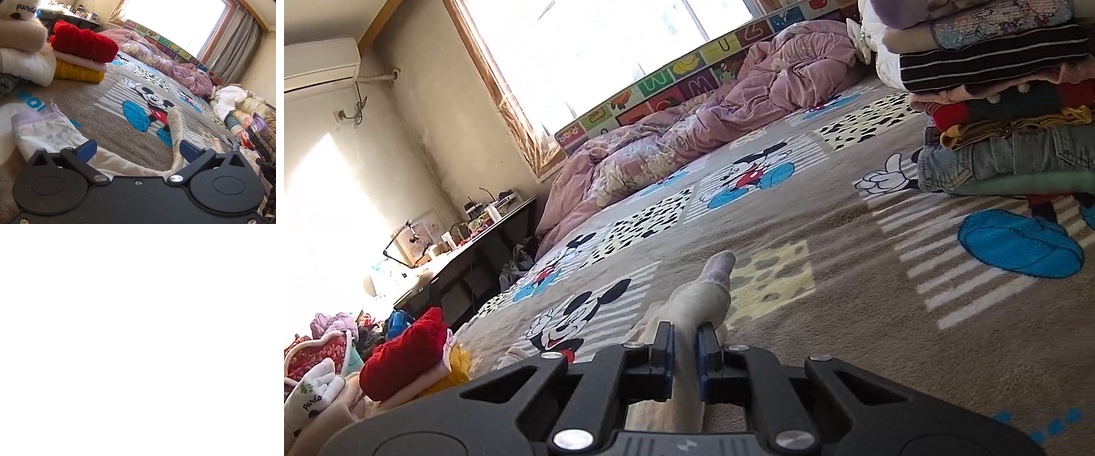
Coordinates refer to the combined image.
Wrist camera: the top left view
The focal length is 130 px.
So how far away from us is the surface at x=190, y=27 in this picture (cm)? ~142.7 cm.
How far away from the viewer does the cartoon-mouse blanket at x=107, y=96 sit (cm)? ~33.0 cm.
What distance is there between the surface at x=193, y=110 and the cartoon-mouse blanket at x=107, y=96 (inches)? ~21.5 in.
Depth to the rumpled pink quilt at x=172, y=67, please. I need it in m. ~1.394 m.
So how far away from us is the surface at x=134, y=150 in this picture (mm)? ~219 mm.
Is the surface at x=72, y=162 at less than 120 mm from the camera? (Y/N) Y.
